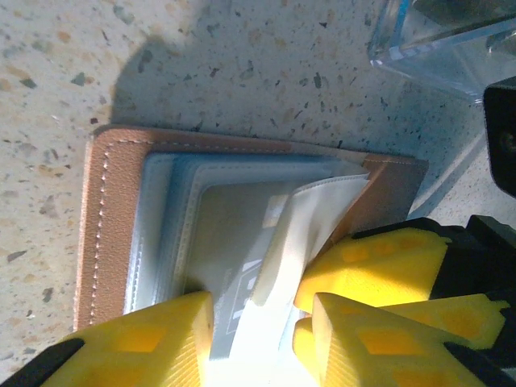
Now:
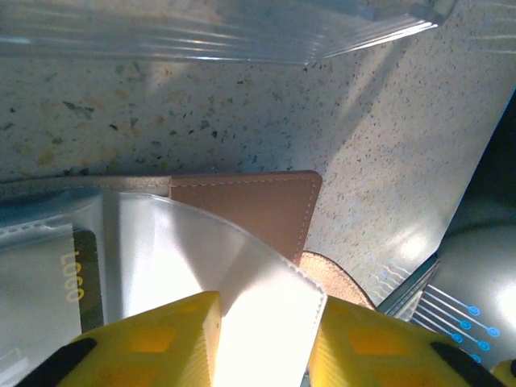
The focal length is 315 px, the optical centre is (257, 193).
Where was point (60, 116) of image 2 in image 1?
[376, 105]
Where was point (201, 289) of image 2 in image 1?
moved
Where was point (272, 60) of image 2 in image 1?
[458, 95]
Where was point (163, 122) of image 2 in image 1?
[405, 121]
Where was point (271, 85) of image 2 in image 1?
[452, 112]
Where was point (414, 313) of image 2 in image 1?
hidden
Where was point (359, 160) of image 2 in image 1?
[470, 185]
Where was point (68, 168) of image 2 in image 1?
[364, 137]
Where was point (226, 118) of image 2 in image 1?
[427, 128]
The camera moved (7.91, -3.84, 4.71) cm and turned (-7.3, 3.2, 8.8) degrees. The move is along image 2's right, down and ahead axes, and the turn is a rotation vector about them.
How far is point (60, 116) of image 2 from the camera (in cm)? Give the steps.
In image 1: (376, 105)
Lens distortion: small
Without the rotation = (376, 105) rotated by (7.3, -3.2, -8.8) degrees = (343, 45)
Shift in x = 343 - 60 = 283 px
Pixels from centre = 343 - 257 = 86 px
Depth = (focal length * move right - pixels from centre * move ahead) / shift = (315 * 7.91 - 86 * 4.71) / 283 = (2491.65 - 405.06) / 283 = 2086.59 / 283 = 7.4 cm
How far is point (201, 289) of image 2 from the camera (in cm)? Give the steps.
In image 1: it moved, so can't triangulate
Depth by eye ≈ 9.3 cm
